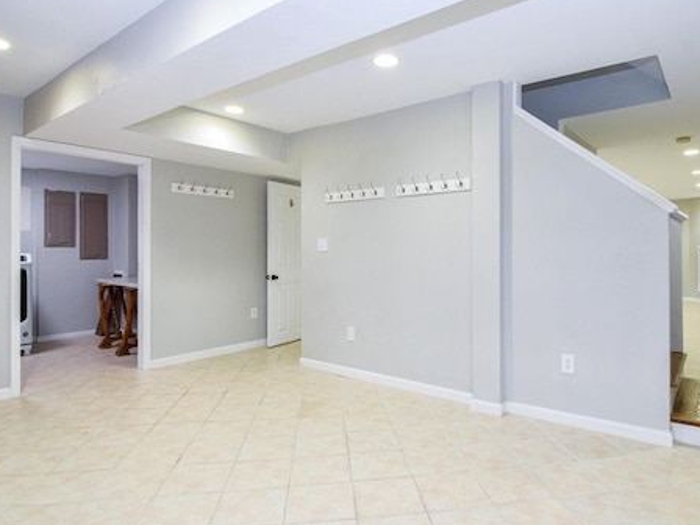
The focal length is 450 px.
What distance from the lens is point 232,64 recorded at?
2213 mm

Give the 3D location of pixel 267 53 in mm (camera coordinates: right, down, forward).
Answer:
(-373, -966, 2075)

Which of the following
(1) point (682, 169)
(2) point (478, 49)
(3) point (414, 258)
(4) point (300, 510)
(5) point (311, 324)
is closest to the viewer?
(4) point (300, 510)

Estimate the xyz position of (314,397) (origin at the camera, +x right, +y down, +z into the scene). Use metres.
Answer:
(-0.27, 1.06, 3.66)

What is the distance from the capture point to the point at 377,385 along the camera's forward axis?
3.94m

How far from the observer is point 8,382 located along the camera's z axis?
3.86 m

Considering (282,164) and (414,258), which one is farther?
(282,164)

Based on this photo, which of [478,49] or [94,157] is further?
[94,157]

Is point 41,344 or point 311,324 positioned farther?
point 41,344

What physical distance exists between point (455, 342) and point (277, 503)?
1787mm

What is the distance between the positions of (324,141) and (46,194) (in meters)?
4.29

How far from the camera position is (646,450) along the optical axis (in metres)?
2.56

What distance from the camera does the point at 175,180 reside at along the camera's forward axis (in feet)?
15.7

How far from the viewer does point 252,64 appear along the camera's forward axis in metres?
2.21

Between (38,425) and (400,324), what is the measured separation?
263 cm

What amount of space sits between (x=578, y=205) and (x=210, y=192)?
374 cm

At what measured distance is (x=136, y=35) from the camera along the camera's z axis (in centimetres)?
236

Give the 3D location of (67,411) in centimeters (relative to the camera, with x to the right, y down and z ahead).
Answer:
(-204, 108, 349)

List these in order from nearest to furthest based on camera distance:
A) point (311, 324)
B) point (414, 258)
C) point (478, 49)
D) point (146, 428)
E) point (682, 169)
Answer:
point (478, 49) → point (146, 428) → point (414, 258) → point (311, 324) → point (682, 169)

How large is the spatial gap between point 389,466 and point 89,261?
230 inches

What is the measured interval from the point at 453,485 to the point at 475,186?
195 centimetres

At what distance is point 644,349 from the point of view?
2663 millimetres

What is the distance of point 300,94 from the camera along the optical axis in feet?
11.2
